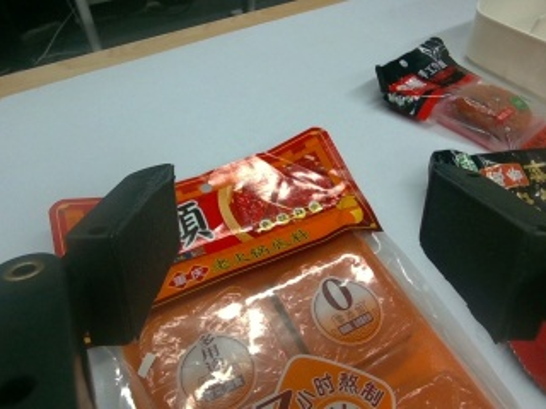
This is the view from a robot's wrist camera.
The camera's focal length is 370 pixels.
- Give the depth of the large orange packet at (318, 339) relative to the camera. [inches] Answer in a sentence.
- Seen from the camera, the large orange packet at (318, 339) lies at a depth of 6.8 in.
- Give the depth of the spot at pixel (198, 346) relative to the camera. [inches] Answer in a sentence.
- Seen from the camera, the spot at pixel (198, 346) lies at a depth of 6.6 in.
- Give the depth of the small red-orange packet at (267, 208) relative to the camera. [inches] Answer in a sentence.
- Seen from the camera, the small red-orange packet at (267, 208) lies at a depth of 9.4 in.
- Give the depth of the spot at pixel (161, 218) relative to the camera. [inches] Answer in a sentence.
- Seen from the camera, the spot at pixel (161, 218) lies at a depth of 3.6 in.
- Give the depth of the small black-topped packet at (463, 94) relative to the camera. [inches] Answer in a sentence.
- Seen from the camera, the small black-topped packet at (463, 94) lies at a depth of 12.2 in.
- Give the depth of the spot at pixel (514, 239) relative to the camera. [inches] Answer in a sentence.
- Seen from the camera, the spot at pixel (514, 239) lies at a depth of 2.9 in.
